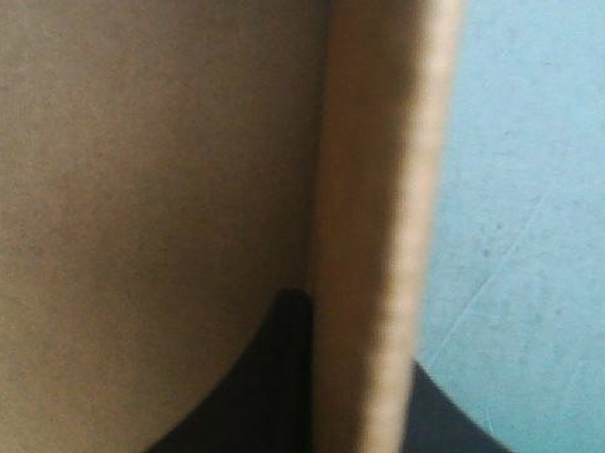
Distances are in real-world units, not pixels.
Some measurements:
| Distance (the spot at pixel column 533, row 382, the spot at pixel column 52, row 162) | 17cm |
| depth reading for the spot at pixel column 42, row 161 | 19cm |
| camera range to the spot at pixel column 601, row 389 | 22cm |
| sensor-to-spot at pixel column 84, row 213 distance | 19cm |
